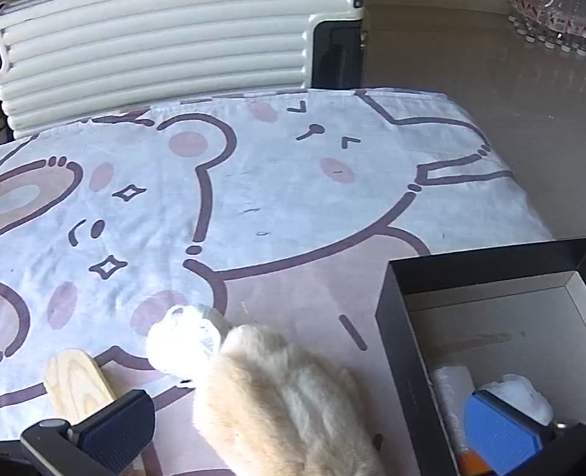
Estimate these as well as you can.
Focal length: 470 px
What's the distance from my viewpoint to point (117, 66) in millimeters? Just the number. 533
Work out how far point (269, 475) is from the camera's viewpoint. In millimeters, please. Just the number. 224
Please report the distance between the lens and point (408, 44). In millimeters, please. Just the number. 1143
What distance separates point (269, 475) from point (459, 323) in millimeters? Just the number. 211
How far is point (117, 66) from point (408, 44) in millimeters? Just the number. 855
Depth of point (461, 303) from the viewer in millimeters? Just the number. 374
what is distance of point (48, 398) to the camera
In millimeters, please. Just the number. 321
